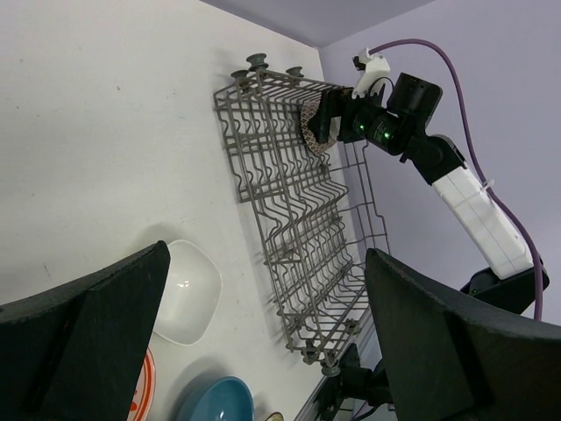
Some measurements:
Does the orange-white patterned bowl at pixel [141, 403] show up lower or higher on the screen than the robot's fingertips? Lower.
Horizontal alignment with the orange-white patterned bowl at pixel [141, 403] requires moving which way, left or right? Left.
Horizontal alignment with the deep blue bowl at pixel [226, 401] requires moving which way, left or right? Left.
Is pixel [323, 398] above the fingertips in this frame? No.
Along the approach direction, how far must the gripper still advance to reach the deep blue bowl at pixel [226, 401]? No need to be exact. 1 cm.
